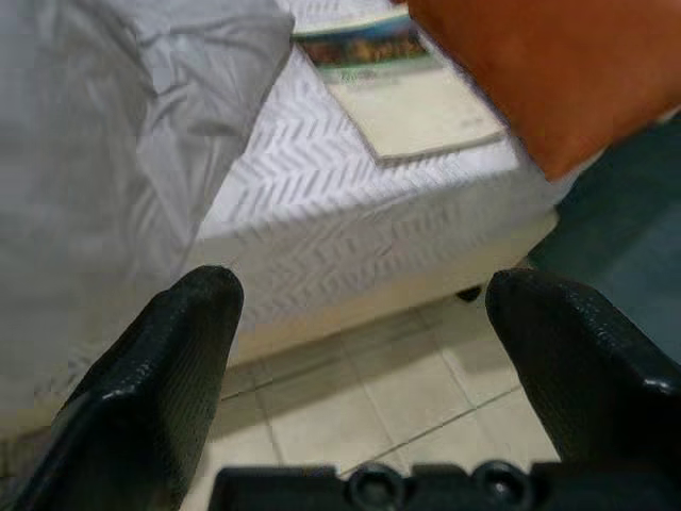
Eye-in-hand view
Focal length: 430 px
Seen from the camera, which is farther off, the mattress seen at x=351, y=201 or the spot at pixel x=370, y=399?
The spot at pixel x=370, y=399 is further away.
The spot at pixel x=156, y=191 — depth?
I'd estimate 38 centimeters.
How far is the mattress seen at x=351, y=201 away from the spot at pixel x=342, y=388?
They're about 46 centimeters apart.
